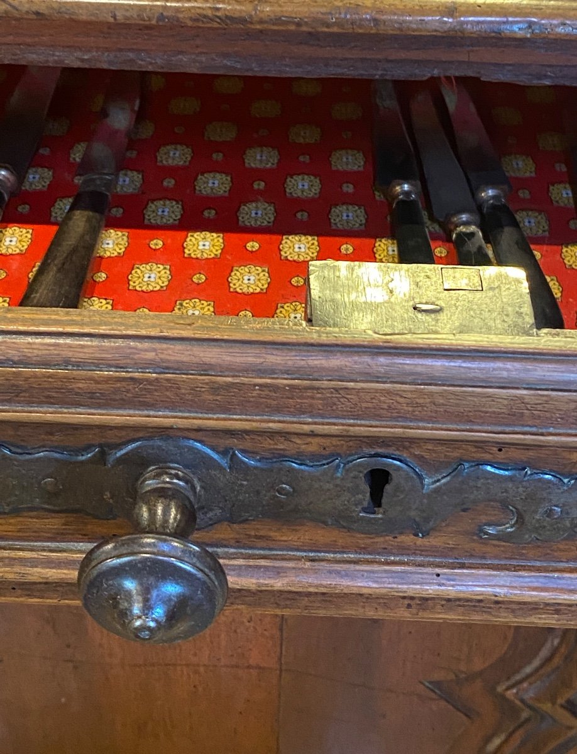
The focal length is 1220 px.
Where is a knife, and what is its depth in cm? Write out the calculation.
Pixel: (496, 202)
Endpoints: (446, 82), (550, 327)
Apparent size = sqrt((550 - 446)^2 + (327 - 82)^2) = 266 px
Real size ≈ 11.3 cm
Distance = focal length * real size / apparent size = 1220 * 11.3 / 266 = 51.8 cm
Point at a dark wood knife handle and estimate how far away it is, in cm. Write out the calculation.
Pixel: (520, 257)
Endpoints: (489, 200), (558, 328)
Apparent size = sqrt((558 - 489)^2 + (328 - 200)^2) = 145 px
Real size ≈ 5.8 cm
Distance = focal length * real size / apparent size = 1220 * 5.8 / 145 = 48.8 cm
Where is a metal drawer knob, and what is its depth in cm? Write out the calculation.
Pixel: (155, 568)
Endpoints: (140, 640), (175, 468)
Apparent size = sqrt((175 - 140)^2 + (640 - 468)^2) = 176 px
Real size ≈ 5.5 cm
Distance = focal length * real size / apparent size = 1220 * 5.5 / 176 = 38.1 cm
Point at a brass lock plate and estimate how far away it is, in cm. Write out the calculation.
Pixel: (421, 298)
Endpoints: (308, 291), (529, 303)
Apparent size = sqrt((529 - 308)^2 + (303 - 291)^2) = 221 px
Real size ≈ 7.5 cm
Distance = focal length * real size / apparent size = 1220 * 7.5 / 221 = 41.4 cm
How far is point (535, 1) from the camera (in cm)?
41.5
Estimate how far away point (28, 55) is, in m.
0.436
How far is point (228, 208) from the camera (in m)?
0.524
